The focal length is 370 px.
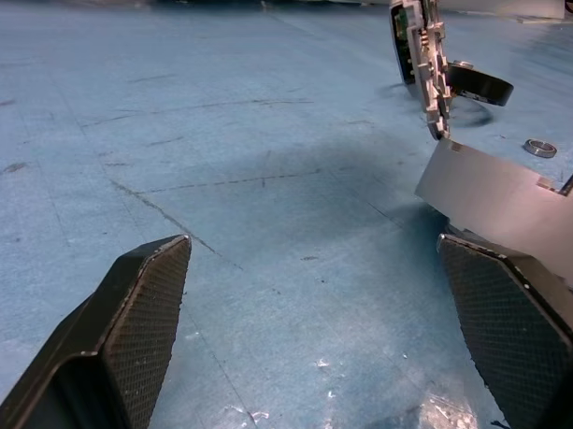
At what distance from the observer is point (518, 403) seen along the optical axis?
70 mm

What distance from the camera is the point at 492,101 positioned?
287 millimetres

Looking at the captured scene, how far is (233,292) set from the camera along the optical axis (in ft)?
0.42

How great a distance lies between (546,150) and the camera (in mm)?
260

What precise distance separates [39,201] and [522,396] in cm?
17.2

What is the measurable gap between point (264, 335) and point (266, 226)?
5.2cm

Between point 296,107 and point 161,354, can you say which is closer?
point 161,354

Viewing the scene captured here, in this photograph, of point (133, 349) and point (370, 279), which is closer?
point (133, 349)

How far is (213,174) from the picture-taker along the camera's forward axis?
181mm

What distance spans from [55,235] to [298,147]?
5.20 inches

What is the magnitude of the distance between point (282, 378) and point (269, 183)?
3.90 inches

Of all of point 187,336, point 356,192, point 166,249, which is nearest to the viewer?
point 166,249

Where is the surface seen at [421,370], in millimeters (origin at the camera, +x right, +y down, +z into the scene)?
(43, 50, 115)

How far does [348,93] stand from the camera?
0.978 ft

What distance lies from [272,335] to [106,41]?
0.32 meters

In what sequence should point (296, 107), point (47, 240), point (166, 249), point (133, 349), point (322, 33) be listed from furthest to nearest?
point (322, 33) → point (296, 107) → point (47, 240) → point (166, 249) → point (133, 349)

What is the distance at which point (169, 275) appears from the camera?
9.1cm

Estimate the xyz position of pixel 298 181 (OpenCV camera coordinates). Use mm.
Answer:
(6, -17, 187)

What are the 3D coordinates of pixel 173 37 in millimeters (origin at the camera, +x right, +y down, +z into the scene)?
(-109, -171, 351)

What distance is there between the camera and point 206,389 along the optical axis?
0.10 m

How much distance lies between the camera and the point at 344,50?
1.326 feet

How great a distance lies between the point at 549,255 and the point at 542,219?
0.01 meters

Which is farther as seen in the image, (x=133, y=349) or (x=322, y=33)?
(x=322, y=33)
